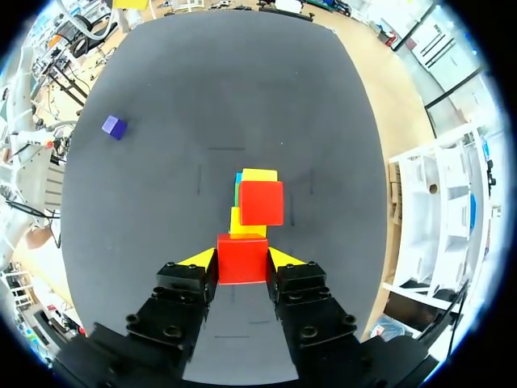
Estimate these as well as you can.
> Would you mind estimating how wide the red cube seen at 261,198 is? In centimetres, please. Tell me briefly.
I'd say 3.0 centimeters.
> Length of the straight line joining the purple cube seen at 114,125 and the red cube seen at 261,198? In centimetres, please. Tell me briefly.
Around 26.2 centimeters.
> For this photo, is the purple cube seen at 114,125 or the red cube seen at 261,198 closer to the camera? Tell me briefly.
It's the red cube.
